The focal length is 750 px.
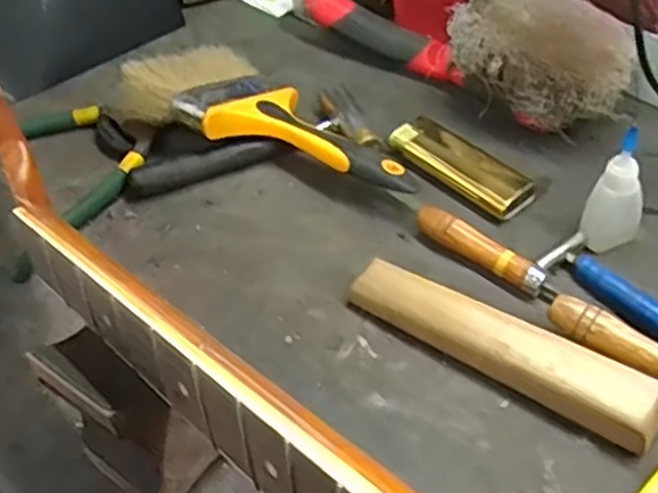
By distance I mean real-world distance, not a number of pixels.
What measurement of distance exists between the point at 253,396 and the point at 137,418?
0.092 m

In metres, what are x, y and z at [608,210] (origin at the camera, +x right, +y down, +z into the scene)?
(0.165, -0.022, 0.448)

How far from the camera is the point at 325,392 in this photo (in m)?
0.421

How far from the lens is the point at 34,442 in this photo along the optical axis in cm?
41.1

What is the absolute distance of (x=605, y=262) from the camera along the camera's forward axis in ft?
1.488

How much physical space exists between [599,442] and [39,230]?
0.293m

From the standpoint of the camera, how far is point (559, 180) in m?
0.517

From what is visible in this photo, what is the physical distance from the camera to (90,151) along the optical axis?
58.7cm

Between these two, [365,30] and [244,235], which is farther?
[365,30]

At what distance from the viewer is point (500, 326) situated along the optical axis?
1.340 feet

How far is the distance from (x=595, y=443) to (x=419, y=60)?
318mm

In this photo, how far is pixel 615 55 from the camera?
500 mm

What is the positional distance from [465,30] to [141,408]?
337 millimetres

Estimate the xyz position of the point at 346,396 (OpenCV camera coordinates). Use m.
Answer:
(0.010, 0.083, 0.419)

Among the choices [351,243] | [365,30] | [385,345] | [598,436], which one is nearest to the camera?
[598,436]

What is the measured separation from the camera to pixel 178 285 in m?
0.476

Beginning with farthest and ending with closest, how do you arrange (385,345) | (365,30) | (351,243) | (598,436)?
(365,30) → (351,243) → (385,345) → (598,436)

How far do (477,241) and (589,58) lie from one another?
0.149 metres

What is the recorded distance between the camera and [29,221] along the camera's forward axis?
1.166ft

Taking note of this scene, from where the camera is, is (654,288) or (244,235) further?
(244,235)

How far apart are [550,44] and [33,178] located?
13.24 inches

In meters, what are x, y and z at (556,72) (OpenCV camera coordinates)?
(0.148, -0.114, 0.492)

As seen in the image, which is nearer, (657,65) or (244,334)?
(244,334)
